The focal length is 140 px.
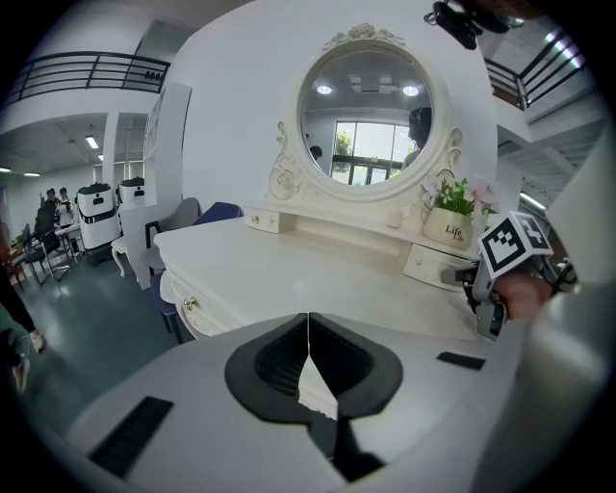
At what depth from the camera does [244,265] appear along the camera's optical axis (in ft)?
0.928

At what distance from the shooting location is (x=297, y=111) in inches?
16.49

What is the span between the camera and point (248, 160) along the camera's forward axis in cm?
62.4

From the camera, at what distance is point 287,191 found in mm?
534

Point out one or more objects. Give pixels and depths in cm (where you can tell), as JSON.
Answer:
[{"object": "knob", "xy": [189, 304], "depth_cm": 25.4}, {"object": "round mirror", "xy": [366, 120]}]

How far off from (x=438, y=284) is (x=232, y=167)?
97.3cm

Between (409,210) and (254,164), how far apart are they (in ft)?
2.159

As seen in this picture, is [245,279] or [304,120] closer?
[245,279]

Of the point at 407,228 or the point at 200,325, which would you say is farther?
the point at 407,228

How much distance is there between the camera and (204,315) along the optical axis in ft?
0.873

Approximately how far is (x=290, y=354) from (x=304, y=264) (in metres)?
0.237

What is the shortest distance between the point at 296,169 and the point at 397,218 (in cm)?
37.2

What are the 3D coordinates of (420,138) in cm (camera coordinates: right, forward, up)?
(32.9, 30.0, 30.9)

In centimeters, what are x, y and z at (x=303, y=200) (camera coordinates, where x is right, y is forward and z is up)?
(-0.9, 52.3, 16.3)

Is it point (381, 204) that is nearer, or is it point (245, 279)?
point (245, 279)

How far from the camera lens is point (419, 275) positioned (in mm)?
296

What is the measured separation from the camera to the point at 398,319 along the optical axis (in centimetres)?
18.3

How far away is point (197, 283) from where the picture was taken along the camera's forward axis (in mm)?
210
